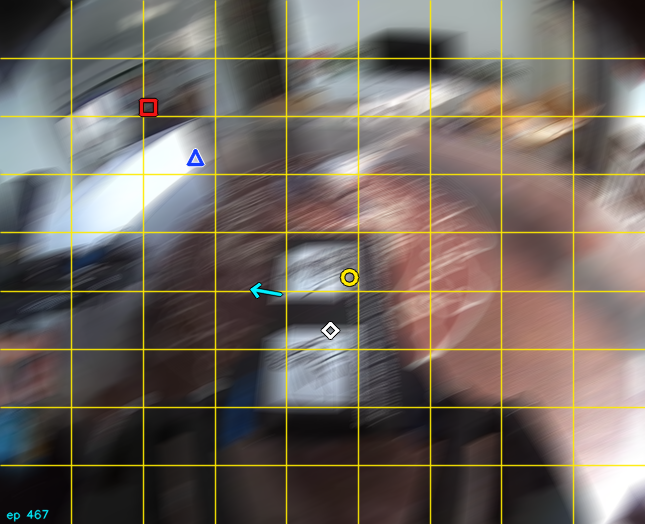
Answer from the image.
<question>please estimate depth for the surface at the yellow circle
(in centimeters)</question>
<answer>11.6</answer>
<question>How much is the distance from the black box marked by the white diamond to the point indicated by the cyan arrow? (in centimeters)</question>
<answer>12.1</answer>
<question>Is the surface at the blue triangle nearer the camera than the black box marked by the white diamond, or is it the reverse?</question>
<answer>black box marked by the white diamond</answer>
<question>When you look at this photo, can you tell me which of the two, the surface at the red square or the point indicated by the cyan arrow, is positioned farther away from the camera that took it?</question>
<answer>surface at the red square</answer>
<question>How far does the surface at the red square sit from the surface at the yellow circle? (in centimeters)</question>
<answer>548.5</answer>
